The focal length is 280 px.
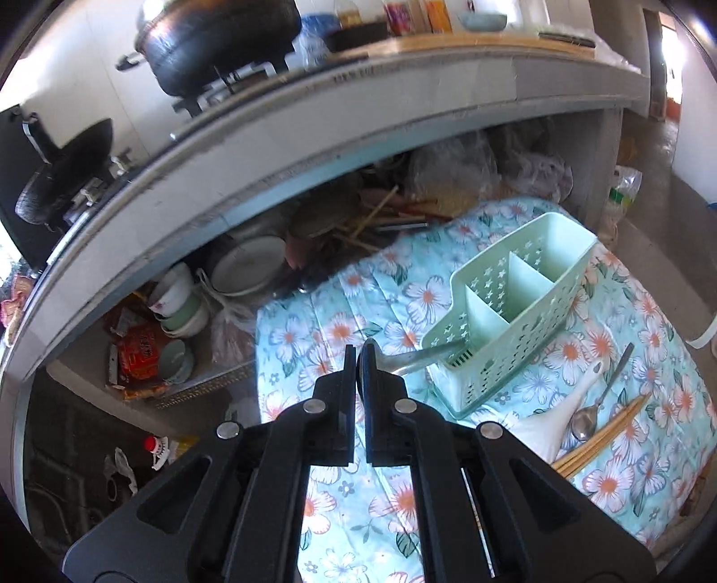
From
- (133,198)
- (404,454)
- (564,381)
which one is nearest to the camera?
(404,454)

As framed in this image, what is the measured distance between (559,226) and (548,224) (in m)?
0.013

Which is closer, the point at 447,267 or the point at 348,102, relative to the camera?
the point at 348,102

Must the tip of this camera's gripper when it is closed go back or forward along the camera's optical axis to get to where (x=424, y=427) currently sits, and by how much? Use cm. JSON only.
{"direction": "back", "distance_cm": 6.2}

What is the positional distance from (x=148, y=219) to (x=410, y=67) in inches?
11.43

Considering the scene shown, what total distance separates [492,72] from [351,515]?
1.598 ft

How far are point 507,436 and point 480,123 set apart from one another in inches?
14.56

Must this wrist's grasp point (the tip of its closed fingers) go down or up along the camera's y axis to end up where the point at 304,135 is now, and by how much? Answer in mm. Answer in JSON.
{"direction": "up", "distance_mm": 167}

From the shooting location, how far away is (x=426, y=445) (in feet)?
0.201

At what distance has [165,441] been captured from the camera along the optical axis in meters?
0.512

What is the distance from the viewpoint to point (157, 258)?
246 mm

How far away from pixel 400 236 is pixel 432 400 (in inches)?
12.22

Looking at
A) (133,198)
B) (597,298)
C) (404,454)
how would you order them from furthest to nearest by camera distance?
(597,298), (133,198), (404,454)

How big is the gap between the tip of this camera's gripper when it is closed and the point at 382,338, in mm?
212

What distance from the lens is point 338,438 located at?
71mm

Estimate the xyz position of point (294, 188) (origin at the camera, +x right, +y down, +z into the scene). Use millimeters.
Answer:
(-75, -110, 293)

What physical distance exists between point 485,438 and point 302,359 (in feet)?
1.027

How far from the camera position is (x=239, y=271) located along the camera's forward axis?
2.024ft

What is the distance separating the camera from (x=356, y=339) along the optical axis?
0.351 meters

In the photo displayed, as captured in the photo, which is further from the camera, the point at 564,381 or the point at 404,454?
the point at 564,381

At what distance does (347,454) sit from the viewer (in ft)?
0.220

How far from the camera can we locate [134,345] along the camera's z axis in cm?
54.4

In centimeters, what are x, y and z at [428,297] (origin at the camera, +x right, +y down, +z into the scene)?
(9.0, 1.5, 35.5)

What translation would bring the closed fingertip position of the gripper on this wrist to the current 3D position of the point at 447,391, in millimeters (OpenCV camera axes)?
(78, 60, 93)

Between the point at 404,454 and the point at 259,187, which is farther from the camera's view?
the point at 259,187

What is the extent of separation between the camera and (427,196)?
53.3cm

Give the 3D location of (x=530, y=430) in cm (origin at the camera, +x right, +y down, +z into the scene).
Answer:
(16.9, 14.4, 20.7)
